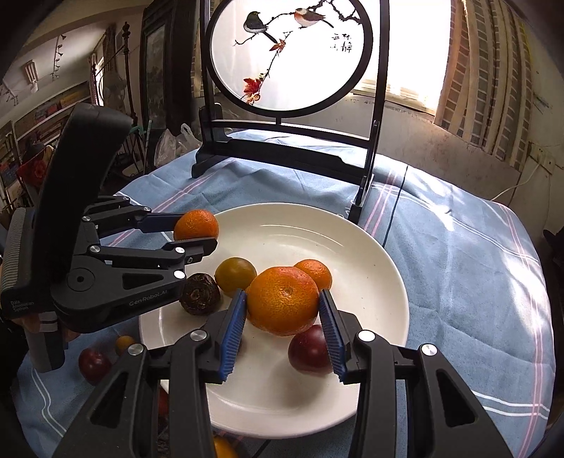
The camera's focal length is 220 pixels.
Query: The surface at (387, 325) and the surface at (407, 196): which one is nearer to the camera?
Result: the surface at (387, 325)
Query: Work out whether the surface at (239, 273) or the surface at (130, 165) is the more distant one.
Result: the surface at (130, 165)
Query: Give the depth of the surface at (255, 65) relative to the camera.
Result: 28.3 centimetres
Query: Between the surface at (106, 304) and the surface at (407, 196), how far is it?
Result: 45.2 centimetres
Query: What is the distance between the camera and the surface at (106, 304)?
Result: 7.3 centimetres
